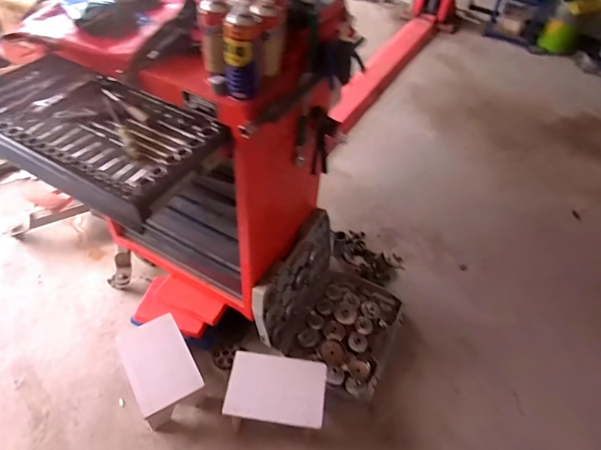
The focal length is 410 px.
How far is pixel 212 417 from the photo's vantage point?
1428 millimetres

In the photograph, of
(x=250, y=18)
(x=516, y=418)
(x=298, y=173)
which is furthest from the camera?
(x=516, y=418)

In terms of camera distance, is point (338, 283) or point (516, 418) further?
point (338, 283)

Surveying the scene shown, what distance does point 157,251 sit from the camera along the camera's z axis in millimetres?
1595

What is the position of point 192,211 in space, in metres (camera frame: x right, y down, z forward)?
(-0.329, -0.042, 1.252)

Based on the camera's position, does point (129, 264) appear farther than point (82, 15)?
Yes

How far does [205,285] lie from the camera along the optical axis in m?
1.546

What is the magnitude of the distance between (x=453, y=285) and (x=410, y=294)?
0.345 metres

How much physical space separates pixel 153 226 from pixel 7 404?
78.5cm

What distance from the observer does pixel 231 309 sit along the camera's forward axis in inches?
62.44

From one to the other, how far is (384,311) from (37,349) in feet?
4.470

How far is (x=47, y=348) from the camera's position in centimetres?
155.1

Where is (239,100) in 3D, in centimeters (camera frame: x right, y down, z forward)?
(-12.9, -26.5, 87.2)

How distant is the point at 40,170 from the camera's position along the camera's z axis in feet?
2.679

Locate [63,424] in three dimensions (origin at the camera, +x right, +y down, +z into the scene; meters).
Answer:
(-0.803, 0.677, 1.395)

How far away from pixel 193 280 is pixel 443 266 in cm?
121.6

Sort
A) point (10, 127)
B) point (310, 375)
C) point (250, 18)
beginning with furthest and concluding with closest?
point (310, 375) > point (10, 127) > point (250, 18)

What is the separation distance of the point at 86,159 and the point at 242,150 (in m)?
0.331

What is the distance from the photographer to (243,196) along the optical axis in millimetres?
1073

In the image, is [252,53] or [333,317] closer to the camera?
[252,53]

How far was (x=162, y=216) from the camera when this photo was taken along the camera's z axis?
4.581 feet

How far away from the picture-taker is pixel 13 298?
1.690 metres

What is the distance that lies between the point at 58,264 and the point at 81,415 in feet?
2.321
